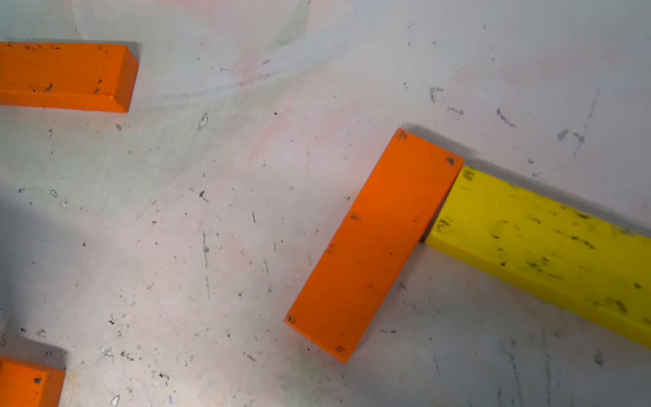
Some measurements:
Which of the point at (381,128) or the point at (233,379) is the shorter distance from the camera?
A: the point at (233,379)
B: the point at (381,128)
A

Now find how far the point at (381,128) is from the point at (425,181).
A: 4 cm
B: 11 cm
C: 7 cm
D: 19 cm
A

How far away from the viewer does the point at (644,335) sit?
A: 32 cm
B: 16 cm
B

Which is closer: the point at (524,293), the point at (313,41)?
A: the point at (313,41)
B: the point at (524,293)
B

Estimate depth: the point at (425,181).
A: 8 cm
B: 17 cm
B

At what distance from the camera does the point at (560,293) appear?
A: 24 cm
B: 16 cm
B

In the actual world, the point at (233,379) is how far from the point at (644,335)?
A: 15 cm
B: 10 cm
A

